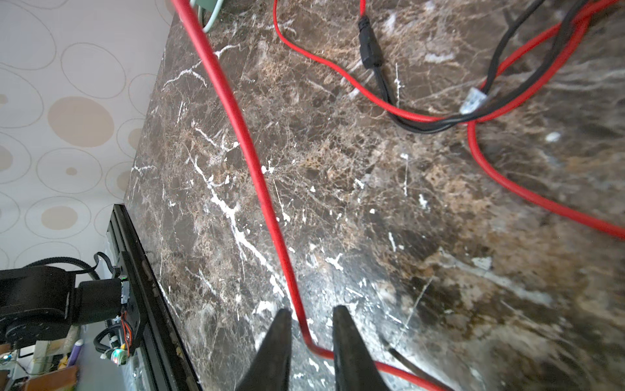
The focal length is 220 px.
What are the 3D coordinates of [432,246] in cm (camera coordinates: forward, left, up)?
(11.5, -6.3, -2.7)

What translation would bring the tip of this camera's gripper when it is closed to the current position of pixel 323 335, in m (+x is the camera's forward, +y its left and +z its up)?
(0.053, -0.008, -0.039)

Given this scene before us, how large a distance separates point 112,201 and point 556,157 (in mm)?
811

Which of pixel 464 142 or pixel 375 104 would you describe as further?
pixel 375 104

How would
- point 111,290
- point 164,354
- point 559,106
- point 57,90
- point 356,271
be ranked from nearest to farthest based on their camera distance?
point 559,106
point 356,271
point 164,354
point 111,290
point 57,90

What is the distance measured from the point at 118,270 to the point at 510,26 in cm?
61.1

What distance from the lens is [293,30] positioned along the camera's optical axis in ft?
0.711

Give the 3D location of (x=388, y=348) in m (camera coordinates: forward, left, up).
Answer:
(0.121, -0.042, -0.081)

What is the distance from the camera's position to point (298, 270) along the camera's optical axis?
16.8 cm

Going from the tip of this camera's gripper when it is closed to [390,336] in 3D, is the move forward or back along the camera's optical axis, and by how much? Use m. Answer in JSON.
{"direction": "forward", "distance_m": 0.027}

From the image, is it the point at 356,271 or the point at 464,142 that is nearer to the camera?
the point at 464,142

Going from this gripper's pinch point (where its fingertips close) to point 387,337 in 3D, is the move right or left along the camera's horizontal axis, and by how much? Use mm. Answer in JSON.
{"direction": "right", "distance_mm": 43}

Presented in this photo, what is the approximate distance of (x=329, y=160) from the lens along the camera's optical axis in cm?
16.5

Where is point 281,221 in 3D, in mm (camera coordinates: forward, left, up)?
(188, 26, -23)

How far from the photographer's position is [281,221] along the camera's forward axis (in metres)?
0.188

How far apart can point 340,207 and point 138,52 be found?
67.1 centimetres

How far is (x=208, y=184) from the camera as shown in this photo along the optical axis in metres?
0.278

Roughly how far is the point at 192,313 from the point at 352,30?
31.6 cm

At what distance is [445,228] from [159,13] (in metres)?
0.749

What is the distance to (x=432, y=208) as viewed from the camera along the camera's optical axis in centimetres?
11.8

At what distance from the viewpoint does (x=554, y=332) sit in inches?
3.35

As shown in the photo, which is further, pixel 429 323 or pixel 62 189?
pixel 62 189

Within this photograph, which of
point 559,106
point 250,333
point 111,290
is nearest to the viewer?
point 559,106

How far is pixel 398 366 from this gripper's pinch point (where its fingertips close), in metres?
0.064

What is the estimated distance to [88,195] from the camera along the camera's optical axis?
0.551 metres

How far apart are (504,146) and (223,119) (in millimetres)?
280

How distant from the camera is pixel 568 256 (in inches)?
3.38
